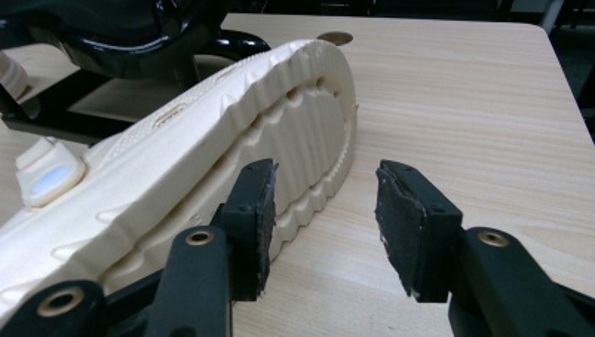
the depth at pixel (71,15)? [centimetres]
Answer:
22.4 centimetres.
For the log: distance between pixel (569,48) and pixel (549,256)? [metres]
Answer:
1.941 metres.
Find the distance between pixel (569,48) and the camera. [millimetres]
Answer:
1572 millimetres.
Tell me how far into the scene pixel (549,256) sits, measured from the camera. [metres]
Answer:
0.183 metres.
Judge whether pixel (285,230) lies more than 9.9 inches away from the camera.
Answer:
No.
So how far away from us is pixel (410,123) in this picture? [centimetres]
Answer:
28.1 centimetres.
